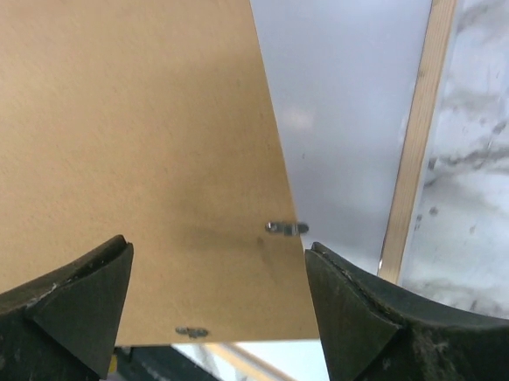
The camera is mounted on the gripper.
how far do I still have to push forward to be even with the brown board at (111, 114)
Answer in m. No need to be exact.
0.06 m.

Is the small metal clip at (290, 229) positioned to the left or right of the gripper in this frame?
Right.

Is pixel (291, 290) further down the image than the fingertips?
Yes.

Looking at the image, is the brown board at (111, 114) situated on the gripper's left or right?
Left.

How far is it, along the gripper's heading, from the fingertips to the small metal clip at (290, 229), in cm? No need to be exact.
2 cm.

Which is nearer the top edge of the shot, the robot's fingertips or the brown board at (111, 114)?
The brown board at (111, 114).

